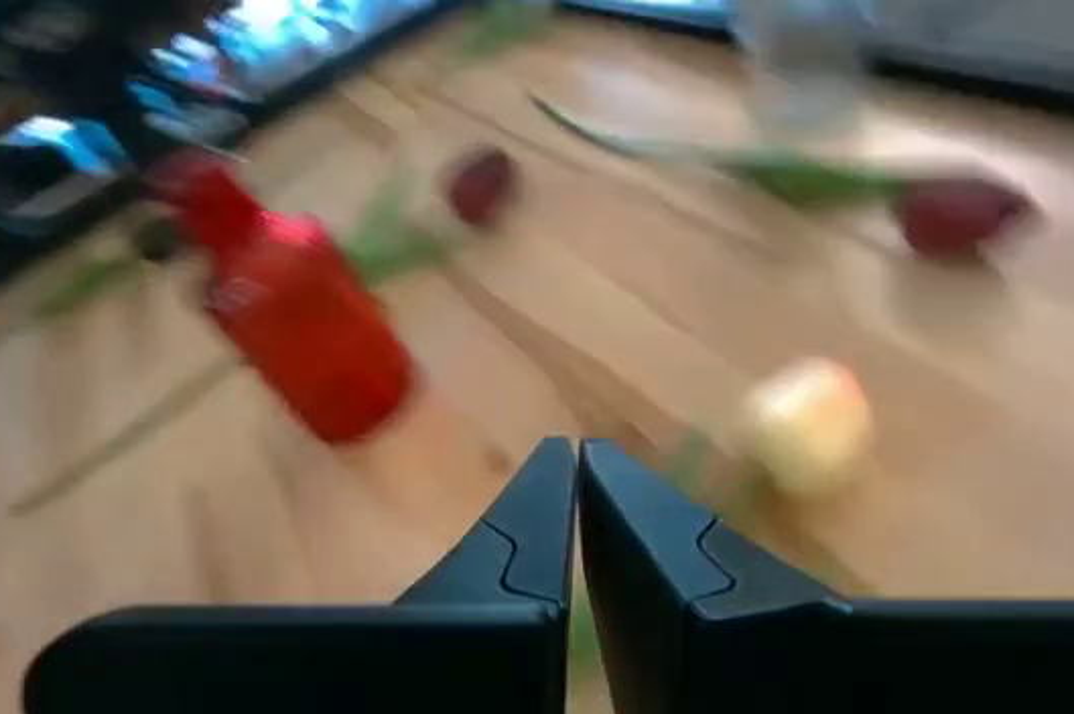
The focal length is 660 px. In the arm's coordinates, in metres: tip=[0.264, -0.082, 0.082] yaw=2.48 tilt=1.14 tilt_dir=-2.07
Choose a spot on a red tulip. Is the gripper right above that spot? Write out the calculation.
Red tulip: pixel (959, 211)
Spot straight below the gripper: (679, 656)
Error right in the image ≈ 0.117 m
Error up in the image ≈ 0.128 m
Image right, in the arm's axes = (cos(yaw), sin(yaw)) = (cos(2.48), sin(2.48)) = (-0.789, 0.614)
Image up, in the arm's axes = (-sin(yaw), cos(yaw)) = (-0.614, -0.789)
Move = error right × image right + error up × image up = 0.117 × (-0.789, 0.614) + 0.128 × (-0.614, -0.789) = (-0.171, -0.029) m
Goal = tip + move = (0.264, -0.082) + (-0.171, -0.029) = (0.093, -0.111) m
Distance to move = √((-0.171)² + (-0.029)²) = 0.173 m
Lined up (within 0.02 m)? 0.173 ≥ 0.02, so no
